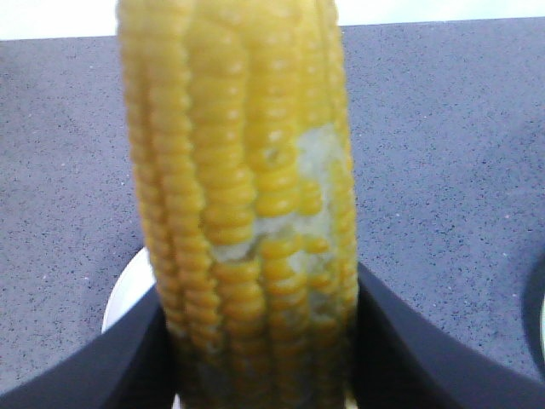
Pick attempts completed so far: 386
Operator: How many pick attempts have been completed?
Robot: 386 pick attempts
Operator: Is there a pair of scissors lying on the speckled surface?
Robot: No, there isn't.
Operator: distance camera the bright yellow husked corn cob @ 247,213
Robot: about 0.078 m
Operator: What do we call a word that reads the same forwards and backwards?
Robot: It is called a palindrome.
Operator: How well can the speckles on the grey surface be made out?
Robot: The speckles are fairly clear, and the surface is evenly lit.
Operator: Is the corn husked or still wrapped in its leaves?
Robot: Husked
